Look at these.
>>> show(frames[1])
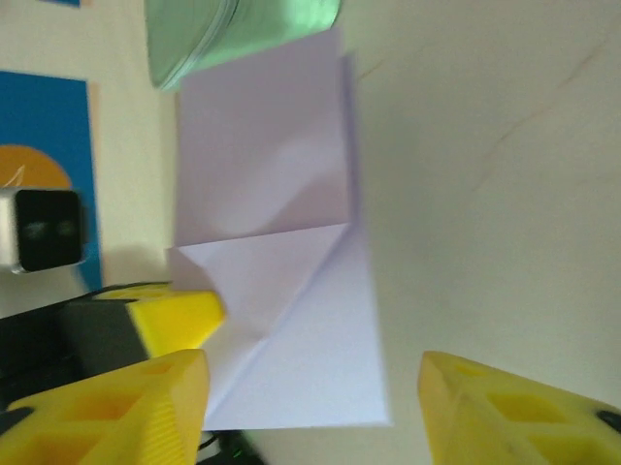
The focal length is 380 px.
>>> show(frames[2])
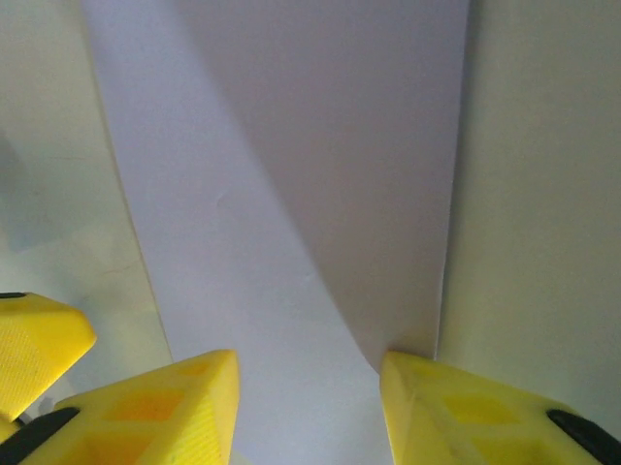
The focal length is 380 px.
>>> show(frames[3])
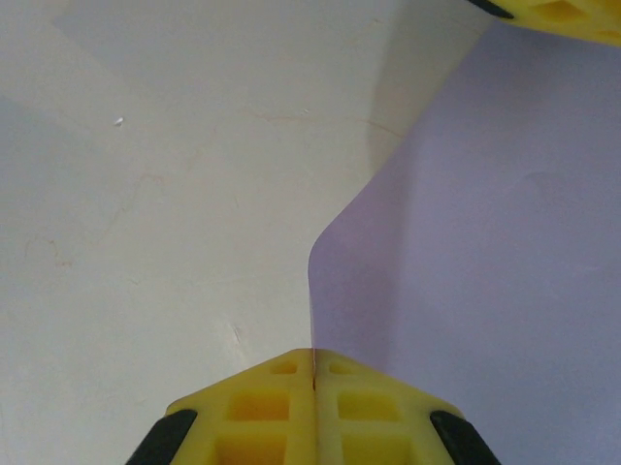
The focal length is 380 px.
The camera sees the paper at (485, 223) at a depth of 11.4 cm.
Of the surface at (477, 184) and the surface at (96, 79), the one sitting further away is the surface at (96, 79).
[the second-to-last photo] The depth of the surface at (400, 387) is 8.1 cm.
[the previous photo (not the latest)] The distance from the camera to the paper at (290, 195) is 8.7 cm.
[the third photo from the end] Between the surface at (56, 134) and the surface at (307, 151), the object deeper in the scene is the surface at (56, 134).
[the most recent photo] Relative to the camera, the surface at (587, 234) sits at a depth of 10.3 cm.
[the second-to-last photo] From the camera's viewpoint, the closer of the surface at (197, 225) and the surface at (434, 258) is the surface at (434, 258).
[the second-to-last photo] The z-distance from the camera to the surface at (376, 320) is 8.9 cm.
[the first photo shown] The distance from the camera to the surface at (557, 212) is 17.2 cm.
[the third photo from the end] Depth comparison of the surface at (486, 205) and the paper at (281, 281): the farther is the surface at (486, 205).
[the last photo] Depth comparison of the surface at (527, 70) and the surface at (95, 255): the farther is the surface at (95, 255).
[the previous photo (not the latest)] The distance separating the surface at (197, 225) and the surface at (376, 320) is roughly 5.7 cm.
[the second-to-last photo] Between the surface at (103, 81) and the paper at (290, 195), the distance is 6.7 cm.
